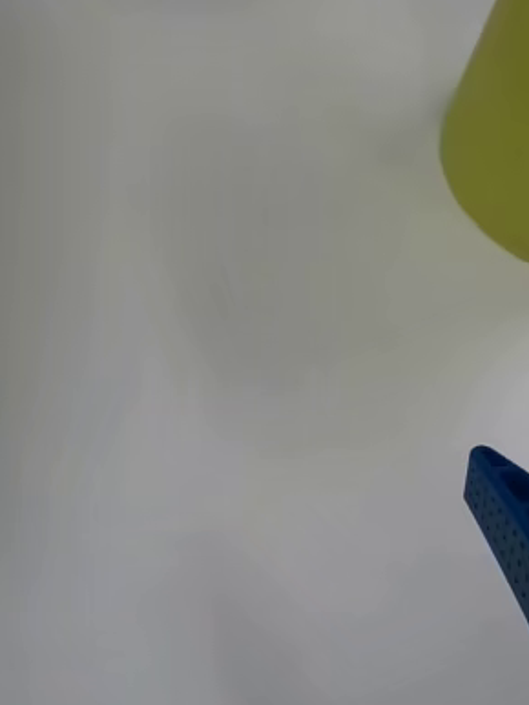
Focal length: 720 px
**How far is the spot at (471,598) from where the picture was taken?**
15.3 inches

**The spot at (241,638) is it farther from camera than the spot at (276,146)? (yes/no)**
no

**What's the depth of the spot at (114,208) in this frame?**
16.4 inches

